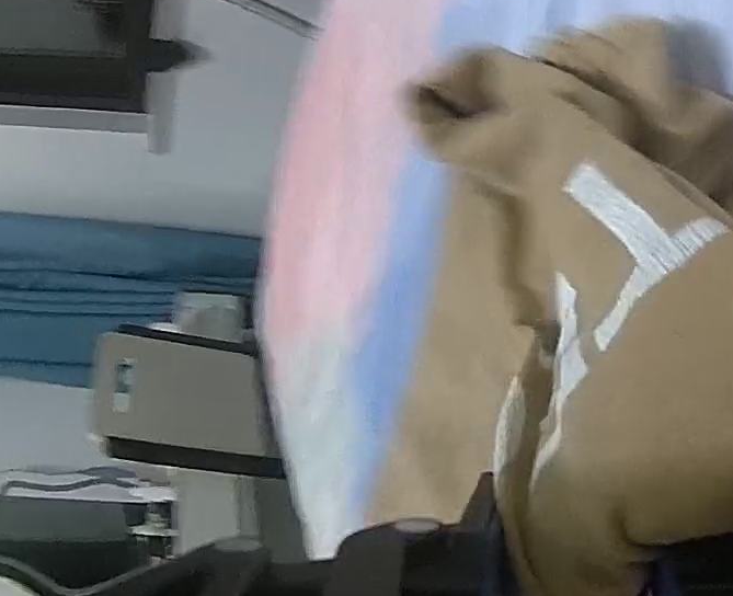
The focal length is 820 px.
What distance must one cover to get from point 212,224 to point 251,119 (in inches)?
12.77

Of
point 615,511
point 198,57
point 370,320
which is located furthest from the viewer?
point 198,57

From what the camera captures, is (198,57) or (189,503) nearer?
(189,503)

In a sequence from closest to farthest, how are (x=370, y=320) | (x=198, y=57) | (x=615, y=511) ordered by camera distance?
(x=615, y=511) → (x=370, y=320) → (x=198, y=57)

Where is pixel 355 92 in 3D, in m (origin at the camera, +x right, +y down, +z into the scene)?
(-0.012, -0.153, 0.601)

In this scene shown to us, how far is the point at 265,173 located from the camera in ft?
6.71

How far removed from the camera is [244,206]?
2104 millimetres

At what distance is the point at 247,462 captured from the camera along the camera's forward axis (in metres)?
1.54

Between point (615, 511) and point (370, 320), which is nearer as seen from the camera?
point (615, 511)

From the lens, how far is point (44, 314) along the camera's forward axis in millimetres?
2111

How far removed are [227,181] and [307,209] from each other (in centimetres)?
139.1

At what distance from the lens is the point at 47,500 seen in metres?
1.96

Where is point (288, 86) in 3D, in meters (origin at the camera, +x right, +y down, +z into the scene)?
(-0.198, -0.496, 1.892)

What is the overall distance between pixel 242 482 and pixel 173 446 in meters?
0.18

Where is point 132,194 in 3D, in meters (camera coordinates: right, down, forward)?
(-0.619, -0.262, 2.055)

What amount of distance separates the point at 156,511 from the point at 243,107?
3.245 feet

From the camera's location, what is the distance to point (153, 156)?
1996 millimetres

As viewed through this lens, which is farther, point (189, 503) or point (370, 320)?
point (189, 503)

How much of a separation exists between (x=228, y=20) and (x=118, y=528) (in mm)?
1237

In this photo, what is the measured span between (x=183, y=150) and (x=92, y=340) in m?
0.59

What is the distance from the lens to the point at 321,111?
0.69 m

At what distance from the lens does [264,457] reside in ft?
5.17

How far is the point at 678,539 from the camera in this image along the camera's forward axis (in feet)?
0.30
